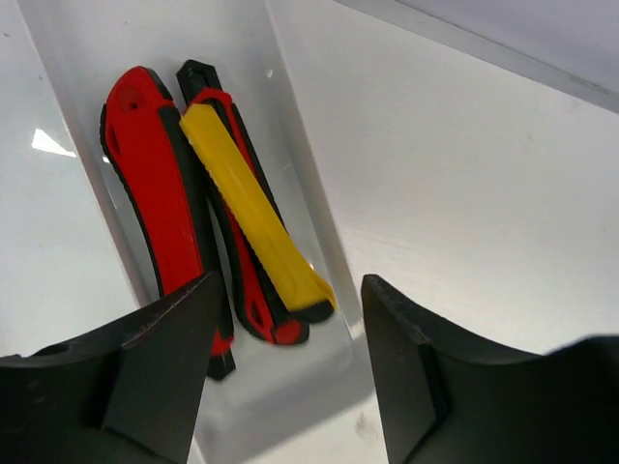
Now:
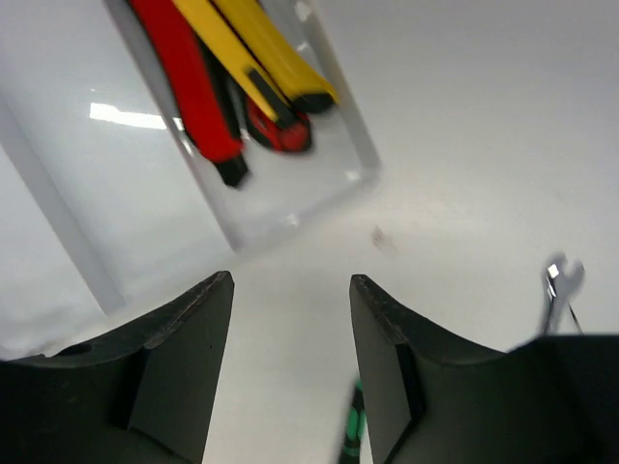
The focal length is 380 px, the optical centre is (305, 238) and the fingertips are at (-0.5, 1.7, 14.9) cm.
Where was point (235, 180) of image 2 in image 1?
[221, 375]
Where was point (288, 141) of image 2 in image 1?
[281, 336]
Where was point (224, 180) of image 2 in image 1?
[209, 373]
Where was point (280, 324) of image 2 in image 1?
out of view
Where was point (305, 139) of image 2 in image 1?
[298, 335]
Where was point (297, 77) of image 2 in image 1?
[300, 287]
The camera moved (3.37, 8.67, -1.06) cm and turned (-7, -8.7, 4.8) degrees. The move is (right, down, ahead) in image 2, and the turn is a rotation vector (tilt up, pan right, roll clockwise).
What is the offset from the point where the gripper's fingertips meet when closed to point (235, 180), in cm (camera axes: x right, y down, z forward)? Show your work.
In image 1: (221, 375)
Lens distortion: small
Without the rotation = (221, 375) rotated by (7, 8.7, -4.8) degrees = (291, 326)
Parallax in y = 326 - 180 = 146 px
Pixels from centre = 326 - 238 = 88 px
Depth = (focal length * move down - pixels from centre * move ahead) / parallax = (380 * 8.67 - 88 * (-1.06)) / 146 = (3294.6 - (-93.28)) / 146 = 3387.88 / 146 = 23.2 cm
Right of the camera = (x - centre x) * depth / focal length = (235 - 305) * 23.2 / 380 = -4.3 cm
Down from the camera = (y - centre y) * depth / focal length = (180 - 238) * 23.2 / 380 = -3.5 cm
From the fingertips = (right, down, depth) - fingertips = (-4.3, -3.5, 23.2) - (-0.5, 1.7, 14.9) = (-3.8, -5.2, 8.3) cm
Between the fingers? no
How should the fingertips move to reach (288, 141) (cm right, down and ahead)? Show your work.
In image 1: (281, 336)
Lens distortion: small
Without the rotation = (281, 336) rotated by (7, 8.7, -4.8) degrees = (345, 287)
Parallax in y = 287 - 141 = 146 px
Pixels from centre = 287 - 238 = 49 px
Depth = (focal length * move down - pixels from centre * move ahead) / parallax = (380 * 8.67 - 49 * (-1.06)) / 146 = (3294.6 - (-51.94)) / 146 = 3346.54 / 146 = 22.9 cm
Right of the camera = (x - centre x) * depth / focal length = (288 - 305) * 22.9 / 380 = -1.0 cm
Down from the camera = (y - centre y) * depth / focal length = (141 - 238) * 22.9 / 380 = -5.8 cm
From the fingertips = (right, down, depth) - fingertips = (-1.0, -5.8, 22.9) - (-0.5, 1.7, 14.9) = (-0.5, -7.5, 8.0) cm
Between the fingers? no
